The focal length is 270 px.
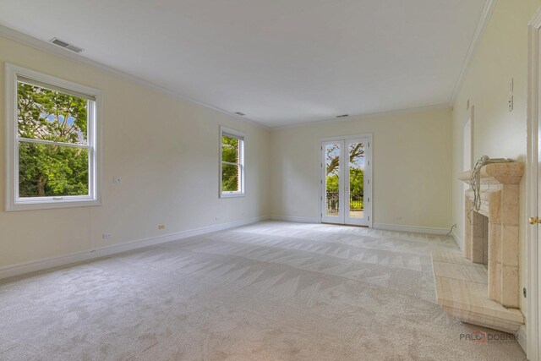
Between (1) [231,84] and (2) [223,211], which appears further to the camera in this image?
(2) [223,211]

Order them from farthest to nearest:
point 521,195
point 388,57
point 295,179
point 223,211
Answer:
point 295,179
point 223,211
point 388,57
point 521,195

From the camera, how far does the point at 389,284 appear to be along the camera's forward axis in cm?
301

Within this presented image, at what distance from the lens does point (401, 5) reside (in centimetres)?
274

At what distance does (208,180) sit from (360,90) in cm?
379

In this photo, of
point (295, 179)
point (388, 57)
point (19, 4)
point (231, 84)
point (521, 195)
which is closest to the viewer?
point (521, 195)

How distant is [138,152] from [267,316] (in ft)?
12.3

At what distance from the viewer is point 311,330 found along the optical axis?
2.08 meters

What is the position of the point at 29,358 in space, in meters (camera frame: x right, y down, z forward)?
(-1.58, 1.16, 1.74)

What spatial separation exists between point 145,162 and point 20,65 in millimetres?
2065

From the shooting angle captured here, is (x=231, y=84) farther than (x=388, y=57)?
Yes

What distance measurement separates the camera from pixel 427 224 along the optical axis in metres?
6.22

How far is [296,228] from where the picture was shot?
22.3ft

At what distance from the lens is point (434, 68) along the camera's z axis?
422 centimetres

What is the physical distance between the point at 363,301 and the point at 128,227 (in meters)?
3.87

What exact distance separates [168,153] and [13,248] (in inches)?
106

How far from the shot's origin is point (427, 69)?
13.9 ft

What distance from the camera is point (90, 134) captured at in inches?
161

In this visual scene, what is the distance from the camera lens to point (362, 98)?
18.5 feet

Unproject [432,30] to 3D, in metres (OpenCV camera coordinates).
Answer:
(1.94, -1.79, 3.19)

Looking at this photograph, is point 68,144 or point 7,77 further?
point 68,144

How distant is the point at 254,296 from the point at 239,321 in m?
0.51

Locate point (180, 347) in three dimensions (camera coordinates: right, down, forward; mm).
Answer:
(-628, 1168, 1859)
